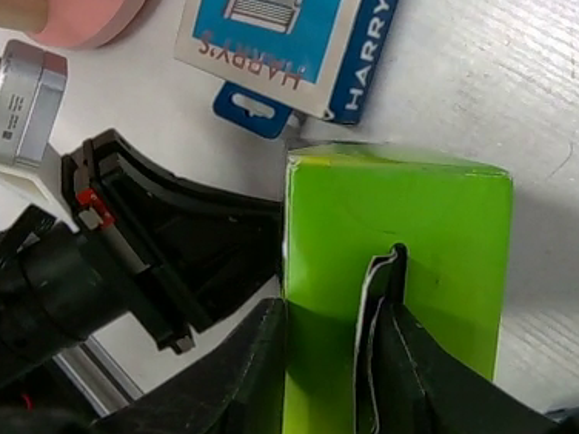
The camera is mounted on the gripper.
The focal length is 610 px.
Operator: Of the spot at pixel (247,208) and the spot at pixel (131,88), which sits deeper in the scene?
Robot: Seen from the camera, of the spot at pixel (247,208) and the spot at pixel (131,88) the further one is the spot at pixel (131,88).
Operator: Estimate how far from the lens the spot at pixel (103,106) is.
Robot: The spot at pixel (103,106) appears at a camera distance of 45.0cm.
Operator: distance camera the spot at pixel (111,120)
Robot: Relative to the camera, the spot at pixel (111,120) sits at a depth of 44.7cm.
Operator: Please report the distance between the lens and the spot at pixel (285,137).
Robot: The spot at pixel (285,137) is at a depth of 35.7cm.
Operator: Does the spot at pixel (180,303) lie beyond 20cm of the camera? (Y/N)
Robot: Y.
Operator: What depth would a depth sensor at the camera report for the spot at pixel (391,367)?
Robot: From where the picture was taken, the spot at pixel (391,367) is about 10.4cm away.
Operator: The spot at pixel (103,106) is how far from the spot at pixel (285,137)?
Robot: The actual distance between the spot at pixel (285,137) and the spot at pixel (103,106) is close to 16.5cm.
